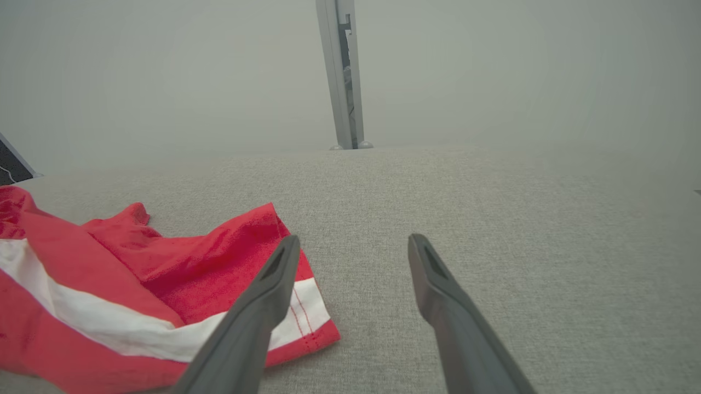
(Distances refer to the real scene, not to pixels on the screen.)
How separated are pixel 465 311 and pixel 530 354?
4.39 inches

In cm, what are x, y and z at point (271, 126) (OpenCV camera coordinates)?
(-19.2, -23.0, 66.6)

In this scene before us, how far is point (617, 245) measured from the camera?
197mm

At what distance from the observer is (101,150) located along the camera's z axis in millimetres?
741

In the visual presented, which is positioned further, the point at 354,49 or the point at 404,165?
the point at 354,49

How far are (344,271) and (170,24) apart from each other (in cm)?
66.7

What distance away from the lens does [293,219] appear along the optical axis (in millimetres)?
248

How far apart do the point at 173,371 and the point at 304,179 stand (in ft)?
0.712

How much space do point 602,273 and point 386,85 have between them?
1.778ft

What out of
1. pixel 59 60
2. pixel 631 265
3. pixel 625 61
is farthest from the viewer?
pixel 59 60

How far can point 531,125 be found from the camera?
0.610 metres

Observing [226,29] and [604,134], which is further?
[604,134]

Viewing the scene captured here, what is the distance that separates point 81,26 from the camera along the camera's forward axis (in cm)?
54.4

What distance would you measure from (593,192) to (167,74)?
79.8 centimetres

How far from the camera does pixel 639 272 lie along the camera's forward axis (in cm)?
17.7

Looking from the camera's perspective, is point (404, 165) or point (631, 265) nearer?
point (631, 265)

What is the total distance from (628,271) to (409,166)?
0.693ft

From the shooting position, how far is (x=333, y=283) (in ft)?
0.621

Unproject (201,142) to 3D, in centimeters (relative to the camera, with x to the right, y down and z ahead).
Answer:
(-39.1, -20.4, 70.5)

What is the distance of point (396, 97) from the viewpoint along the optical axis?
607mm

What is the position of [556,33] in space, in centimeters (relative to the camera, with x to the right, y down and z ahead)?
(39.6, -35.7, 49.3)

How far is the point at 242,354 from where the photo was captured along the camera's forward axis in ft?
0.203

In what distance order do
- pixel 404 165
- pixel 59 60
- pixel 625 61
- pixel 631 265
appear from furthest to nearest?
pixel 59 60 > pixel 625 61 > pixel 404 165 > pixel 631 265
